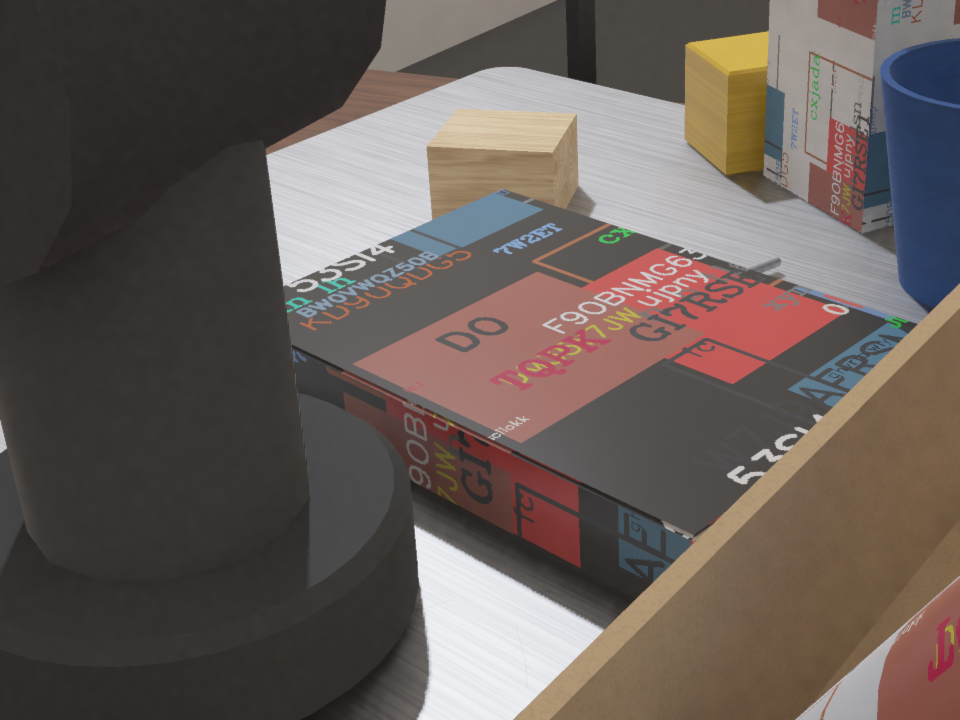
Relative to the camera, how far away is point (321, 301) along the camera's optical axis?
0.49m

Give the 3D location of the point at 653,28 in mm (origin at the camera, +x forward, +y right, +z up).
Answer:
(3942, 451, 861)

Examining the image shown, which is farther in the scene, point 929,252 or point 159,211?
point 929,252

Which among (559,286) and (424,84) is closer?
(559,286)

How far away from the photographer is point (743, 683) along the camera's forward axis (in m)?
0.31

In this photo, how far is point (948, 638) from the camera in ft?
0.65

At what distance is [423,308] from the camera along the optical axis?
1.597 feet

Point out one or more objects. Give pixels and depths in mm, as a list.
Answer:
- block (503, 157): 596 mm

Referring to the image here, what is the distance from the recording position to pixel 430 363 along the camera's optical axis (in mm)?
454

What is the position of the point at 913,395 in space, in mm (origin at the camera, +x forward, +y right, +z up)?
(355, 101, -8)

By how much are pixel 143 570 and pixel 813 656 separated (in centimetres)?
15.6

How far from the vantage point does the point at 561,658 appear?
37.6 centimetres

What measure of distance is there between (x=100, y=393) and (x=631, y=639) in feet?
0.44

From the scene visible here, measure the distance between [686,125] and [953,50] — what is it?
15.5 cm

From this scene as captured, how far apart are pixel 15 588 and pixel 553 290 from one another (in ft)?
0.68

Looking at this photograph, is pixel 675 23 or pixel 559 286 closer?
pixel 559 286

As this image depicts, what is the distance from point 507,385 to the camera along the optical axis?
1.444 ft

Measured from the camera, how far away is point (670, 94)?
3488 mm
